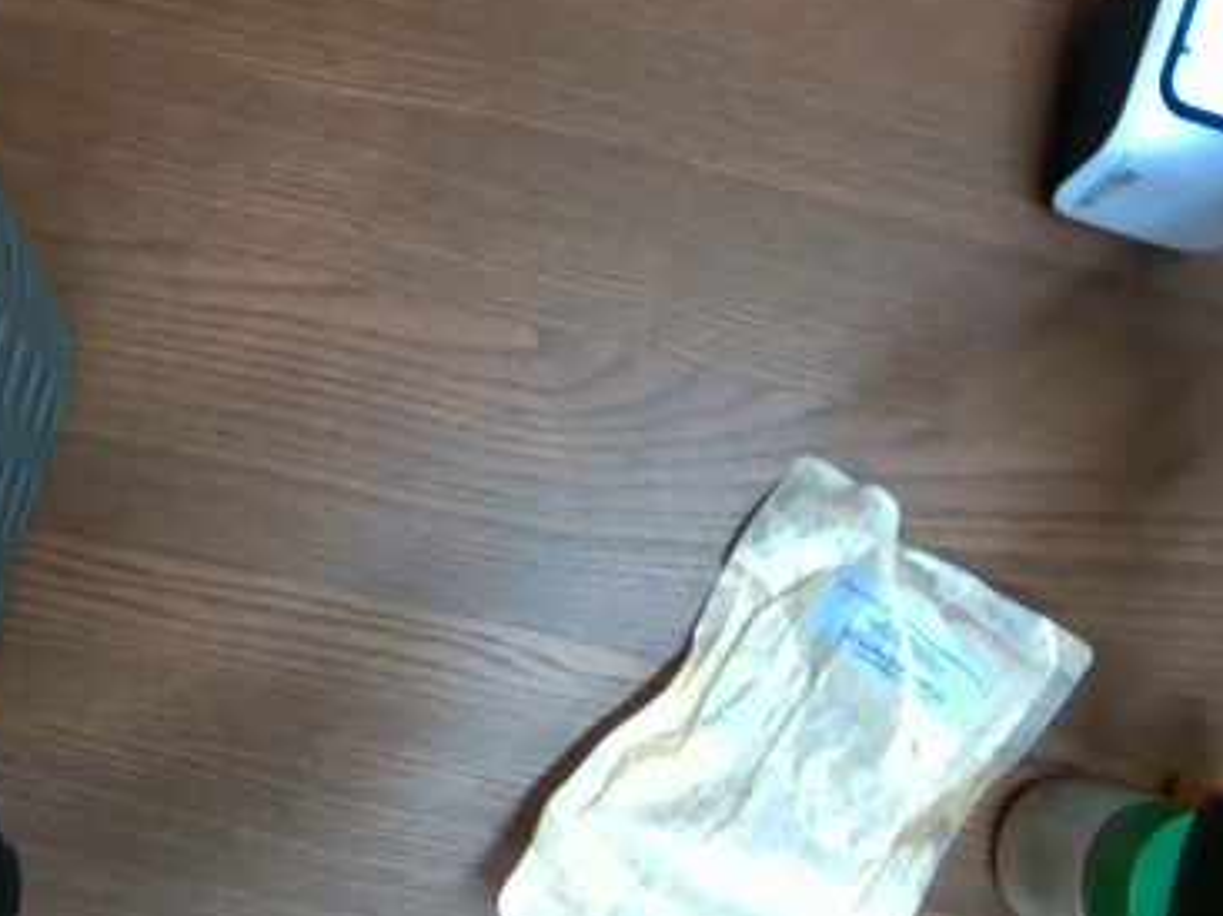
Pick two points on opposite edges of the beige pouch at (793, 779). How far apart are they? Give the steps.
Real span ≈ 12.3 cm
Edge pixels: (667, 689), (931, 878)
Apparent span = sqrt((931 - 667)^2 + (878 - 689)^2) = 325 px
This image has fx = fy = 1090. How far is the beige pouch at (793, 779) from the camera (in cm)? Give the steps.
Distance from the camera = focal length * real span / apparent span = 1090 * 12.3 / 325 = 41.3 cm
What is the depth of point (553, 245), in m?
0.462
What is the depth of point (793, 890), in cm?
40.9
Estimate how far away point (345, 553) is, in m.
0.432
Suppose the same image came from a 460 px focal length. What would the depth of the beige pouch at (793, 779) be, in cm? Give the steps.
Distance from the camera = focal length * real span / apparent span = 460 * 12.3 / 325 = 17.4 cm
